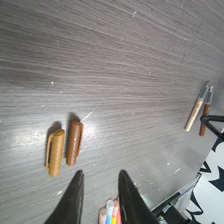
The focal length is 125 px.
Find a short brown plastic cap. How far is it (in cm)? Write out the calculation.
Location: (73, 143)
Edge pixels: (71, 166), (77, 120)
Apparent span = √((77 - 71)² + (166 - 120)²) = 46 px
Physical span ≈ 5.9 cm
Distance from the camera = focal length · physical span / apparent span = 125 · 5.9 / 46 = 16.0 cm
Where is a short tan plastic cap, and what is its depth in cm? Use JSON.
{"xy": [55, 153], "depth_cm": 14.0}
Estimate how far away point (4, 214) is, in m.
0.151
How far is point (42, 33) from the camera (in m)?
0.104
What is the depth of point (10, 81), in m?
0.105
